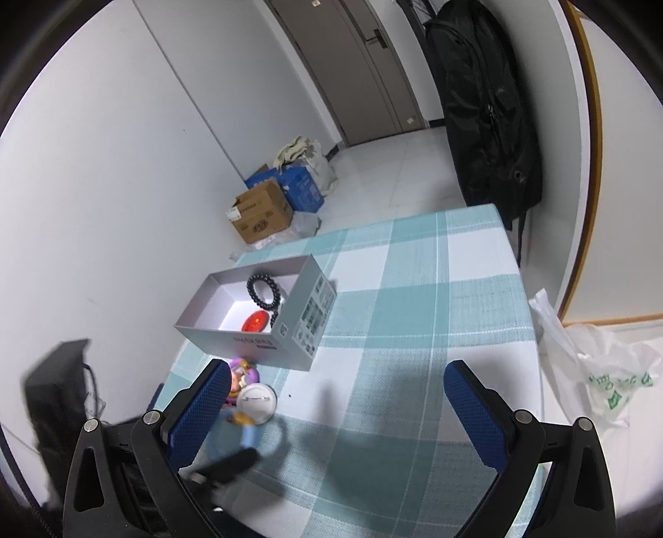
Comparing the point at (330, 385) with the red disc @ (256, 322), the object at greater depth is the red disc @ (256, 322).
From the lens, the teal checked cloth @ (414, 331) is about 0.210 metres away.
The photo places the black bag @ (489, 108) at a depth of 0.262 metres.
